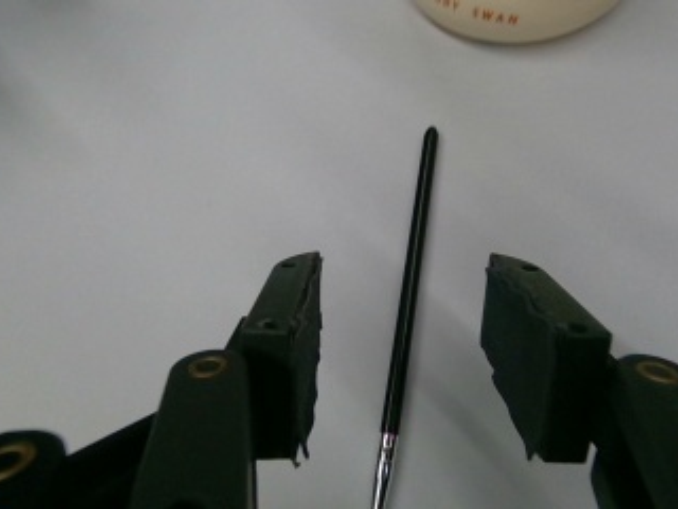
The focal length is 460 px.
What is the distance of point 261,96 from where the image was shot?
0.20 meters

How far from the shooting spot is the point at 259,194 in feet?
0.59

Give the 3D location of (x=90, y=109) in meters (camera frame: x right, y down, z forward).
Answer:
(-0.116, -0.068, 0.218)

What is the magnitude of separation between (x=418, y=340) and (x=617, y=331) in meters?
0.06

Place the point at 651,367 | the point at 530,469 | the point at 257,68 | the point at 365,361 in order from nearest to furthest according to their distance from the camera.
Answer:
1. the point at 651,367
2. the point at 530,469
3. the point at 365,361
4. the point at 257,68

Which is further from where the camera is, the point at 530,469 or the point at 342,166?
the point at 342,166

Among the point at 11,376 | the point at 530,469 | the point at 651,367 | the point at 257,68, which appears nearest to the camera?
the point at 651,367

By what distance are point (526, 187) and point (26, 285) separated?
0.643 ft

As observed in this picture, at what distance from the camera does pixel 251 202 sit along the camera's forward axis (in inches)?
7.10

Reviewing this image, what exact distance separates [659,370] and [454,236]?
0.10 m

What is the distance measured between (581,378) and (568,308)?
0.01 metres

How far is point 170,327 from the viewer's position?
0.17 metres

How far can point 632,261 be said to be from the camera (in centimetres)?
14.3

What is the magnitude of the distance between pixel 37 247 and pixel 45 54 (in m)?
0.11

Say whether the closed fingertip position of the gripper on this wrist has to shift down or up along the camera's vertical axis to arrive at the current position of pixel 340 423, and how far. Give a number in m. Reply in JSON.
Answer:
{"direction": "down", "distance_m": 0.044}

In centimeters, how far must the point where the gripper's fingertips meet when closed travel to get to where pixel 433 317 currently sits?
4.4

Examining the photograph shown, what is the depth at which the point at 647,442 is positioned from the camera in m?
0.05

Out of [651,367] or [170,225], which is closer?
[651,367]

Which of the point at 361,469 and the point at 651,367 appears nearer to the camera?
the point at 651,367

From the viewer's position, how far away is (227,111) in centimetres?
20.0

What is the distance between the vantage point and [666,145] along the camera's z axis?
6.11 inches

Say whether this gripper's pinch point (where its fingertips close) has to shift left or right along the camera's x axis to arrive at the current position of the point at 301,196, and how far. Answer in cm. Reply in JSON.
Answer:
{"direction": "left", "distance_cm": 2.7}

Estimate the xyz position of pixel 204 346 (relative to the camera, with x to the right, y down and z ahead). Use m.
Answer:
(-0.047, 0.032, 0.162)

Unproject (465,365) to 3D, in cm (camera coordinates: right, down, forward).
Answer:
(3.9, 3.5, 14.2)

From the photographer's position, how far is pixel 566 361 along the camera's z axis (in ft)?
0.22

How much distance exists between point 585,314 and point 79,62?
10.01 inches

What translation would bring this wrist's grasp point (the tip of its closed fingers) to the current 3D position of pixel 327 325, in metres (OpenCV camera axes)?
(-0.017, 0.015, 0.044)
